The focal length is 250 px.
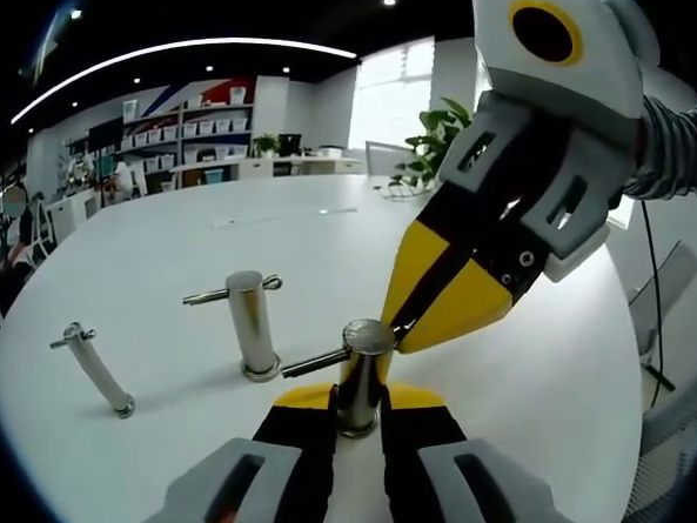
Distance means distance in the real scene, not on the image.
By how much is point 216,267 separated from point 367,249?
0.616ft

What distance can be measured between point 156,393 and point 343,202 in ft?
1.746

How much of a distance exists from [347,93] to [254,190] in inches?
174.16

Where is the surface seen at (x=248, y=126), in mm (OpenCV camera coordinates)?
(-2000, -2733, 4195)

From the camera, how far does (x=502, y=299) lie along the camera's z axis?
7.2 centimetres

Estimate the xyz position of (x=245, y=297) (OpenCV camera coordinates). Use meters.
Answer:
(-0.048, 0.017, 0.108)

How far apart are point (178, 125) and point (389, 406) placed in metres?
5.309

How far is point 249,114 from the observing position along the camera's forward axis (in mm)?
4137

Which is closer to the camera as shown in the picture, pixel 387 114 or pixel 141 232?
pixel 141 232

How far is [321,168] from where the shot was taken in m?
3.322

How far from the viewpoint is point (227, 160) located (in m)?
2.713

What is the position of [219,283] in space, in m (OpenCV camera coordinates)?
(-0.128, 0.021, 0.223)

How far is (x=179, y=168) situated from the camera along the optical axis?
7.324 feet

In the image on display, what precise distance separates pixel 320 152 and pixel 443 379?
389.1cm

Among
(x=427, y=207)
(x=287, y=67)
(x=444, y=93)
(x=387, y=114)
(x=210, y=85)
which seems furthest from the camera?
(x=287, y=67)

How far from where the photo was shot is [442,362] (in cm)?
15.6

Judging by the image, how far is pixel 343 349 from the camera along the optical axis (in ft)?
0.289

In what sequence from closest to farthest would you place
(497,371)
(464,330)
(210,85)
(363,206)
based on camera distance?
(464,330) < (497,371) < (363,206) < (210,85)

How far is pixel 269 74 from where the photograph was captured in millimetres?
4047

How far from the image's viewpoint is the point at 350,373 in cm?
8.8

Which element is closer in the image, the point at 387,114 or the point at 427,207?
the point at 427,207

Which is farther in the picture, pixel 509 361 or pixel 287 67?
pixel 287 67

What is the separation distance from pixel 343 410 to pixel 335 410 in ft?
0.083
